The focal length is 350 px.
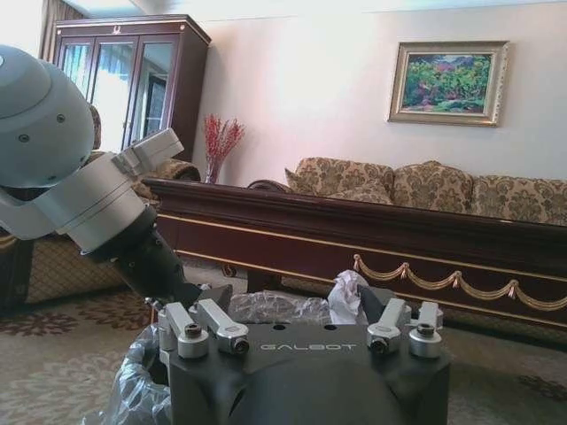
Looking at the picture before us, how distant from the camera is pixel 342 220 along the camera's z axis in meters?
0.836

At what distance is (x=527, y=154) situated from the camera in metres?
2.540

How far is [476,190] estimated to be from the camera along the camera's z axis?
2.386 m

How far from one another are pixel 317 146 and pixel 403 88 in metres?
0.841

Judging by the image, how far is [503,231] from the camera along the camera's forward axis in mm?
718

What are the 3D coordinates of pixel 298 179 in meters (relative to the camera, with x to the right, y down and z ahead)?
(0.122, -0.238, 2.321)

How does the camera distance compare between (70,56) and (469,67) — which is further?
(70,56)

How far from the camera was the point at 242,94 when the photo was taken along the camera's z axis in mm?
3301

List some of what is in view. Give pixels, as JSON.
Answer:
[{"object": "crumpled liner", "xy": [132, 389]}]

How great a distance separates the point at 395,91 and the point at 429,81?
10.45 inches

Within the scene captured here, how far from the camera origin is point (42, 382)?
30.96 inches

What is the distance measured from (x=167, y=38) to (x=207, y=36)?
436 millimetres

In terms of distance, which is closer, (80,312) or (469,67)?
(80,312)

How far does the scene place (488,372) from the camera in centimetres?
124.7

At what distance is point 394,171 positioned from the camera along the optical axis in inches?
102.69

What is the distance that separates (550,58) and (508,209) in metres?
1.239

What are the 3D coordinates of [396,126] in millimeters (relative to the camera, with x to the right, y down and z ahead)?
(959, -730, 2846)

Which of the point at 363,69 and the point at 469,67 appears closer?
the point at 469,67
